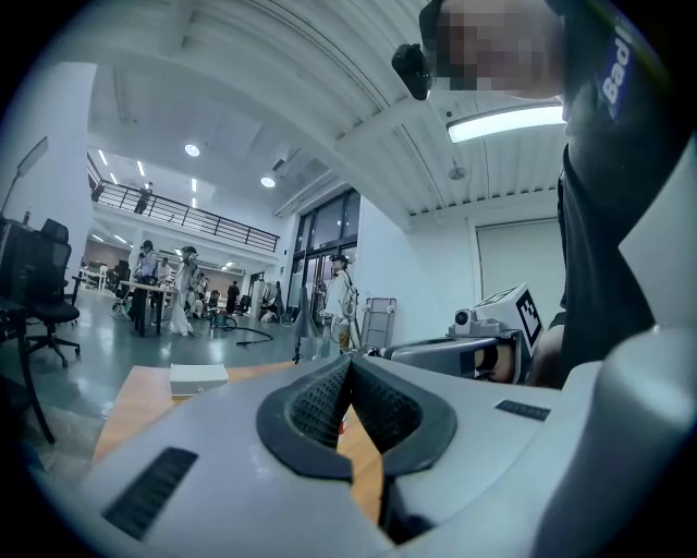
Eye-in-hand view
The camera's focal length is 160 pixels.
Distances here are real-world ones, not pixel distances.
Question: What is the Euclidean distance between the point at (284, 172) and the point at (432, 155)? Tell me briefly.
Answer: Around 410 centimetres.

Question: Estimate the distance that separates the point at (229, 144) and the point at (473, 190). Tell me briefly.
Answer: Just about 528 centimetres.

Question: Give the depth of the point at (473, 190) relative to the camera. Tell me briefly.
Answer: The point at (473, 190) sits about 193 centimetres away.

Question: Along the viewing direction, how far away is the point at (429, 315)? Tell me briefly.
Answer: It's roughly 241 centimetres from the lens.

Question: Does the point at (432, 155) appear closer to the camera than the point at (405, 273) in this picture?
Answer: yes

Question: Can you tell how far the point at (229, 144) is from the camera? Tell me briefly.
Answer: Somewhere near 285 centimetres.

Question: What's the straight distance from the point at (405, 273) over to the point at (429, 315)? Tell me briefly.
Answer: Just about 84 centimetres.

